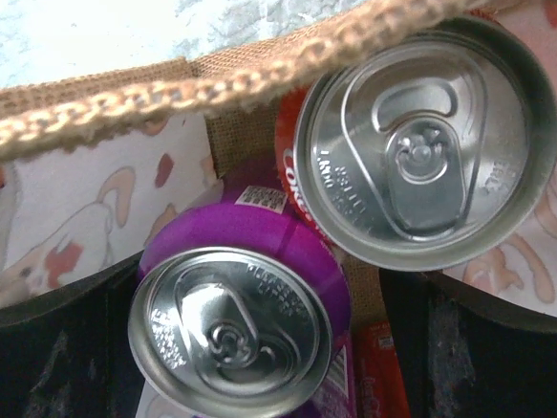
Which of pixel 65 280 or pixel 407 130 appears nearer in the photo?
pixel 407 130

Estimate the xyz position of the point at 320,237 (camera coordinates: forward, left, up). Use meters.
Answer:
(0.092, -0.010, -0.007)

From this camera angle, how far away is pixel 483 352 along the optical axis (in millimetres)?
67

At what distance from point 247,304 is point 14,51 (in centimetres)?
19.6

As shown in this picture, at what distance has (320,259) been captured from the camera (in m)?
0.090

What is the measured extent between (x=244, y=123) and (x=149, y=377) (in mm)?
130

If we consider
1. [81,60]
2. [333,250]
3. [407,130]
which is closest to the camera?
[407,130]

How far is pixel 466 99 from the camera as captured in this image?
7.3cm

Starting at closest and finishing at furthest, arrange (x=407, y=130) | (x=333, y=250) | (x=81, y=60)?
(x=407, y=130) → (x=333, y=250) → (x=81, y=60)

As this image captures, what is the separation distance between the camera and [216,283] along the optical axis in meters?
0.090

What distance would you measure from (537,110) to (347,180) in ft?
0.132

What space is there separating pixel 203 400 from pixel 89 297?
4.0 cm

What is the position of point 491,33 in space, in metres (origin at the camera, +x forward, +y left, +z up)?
(0.068, -0.040, 0.033)

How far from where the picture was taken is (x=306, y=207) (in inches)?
3.28

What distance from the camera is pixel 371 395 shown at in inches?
6.36

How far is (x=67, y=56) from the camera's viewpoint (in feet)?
0.636

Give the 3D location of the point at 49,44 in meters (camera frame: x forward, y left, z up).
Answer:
(0.193, 0.117, 0.084)

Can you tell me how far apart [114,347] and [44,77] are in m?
0.161

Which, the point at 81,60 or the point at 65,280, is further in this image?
the point at 81,60

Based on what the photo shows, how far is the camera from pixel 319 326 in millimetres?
91

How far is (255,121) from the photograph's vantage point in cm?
19.1

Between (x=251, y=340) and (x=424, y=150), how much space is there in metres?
0.059
